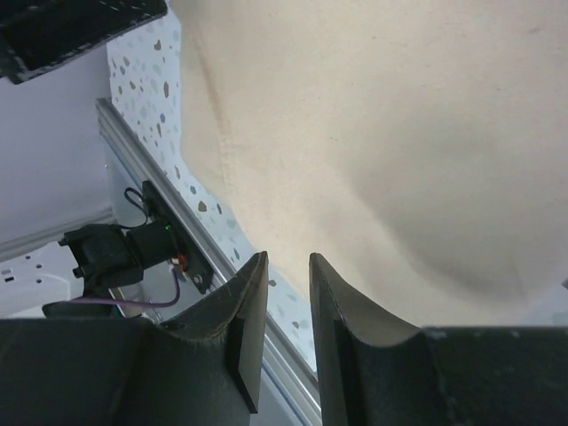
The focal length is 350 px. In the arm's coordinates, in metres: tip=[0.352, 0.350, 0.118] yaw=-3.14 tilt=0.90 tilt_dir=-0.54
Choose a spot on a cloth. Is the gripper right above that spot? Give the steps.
Cloth: pixel (383, 137)
Going straight down, the gripper lands at: (365, 221)
Offset right in the picture ≈ 0.006 m
Offset up in the picture ≈ 0.045 m
Picture right, in the arm's axes = (cos(yaw), sin(yaw)) = (cos(-3.14), sin(-3.14)) = (-1.000, -0.002)
Picture up, in the arm's axes = (-sin(yaw), cos(yaw)) = (0.002, -1.000)
Move = offset right × picture right + offset up × picture up = 0.006 × (-1.000, -0.002) + 0.045 × (0.002, -1.000) = (-0.006, -0.045) m
Target = tip + move = (0.352, 0.350) + (-0.006, -0.045) = (0.346, 0.305) m
Length of the move = √((-0.006)² + (-0.045)²) = 0.045 m
Lined up (within 0.02 m)? 0.045 ≥ 0.02, so no
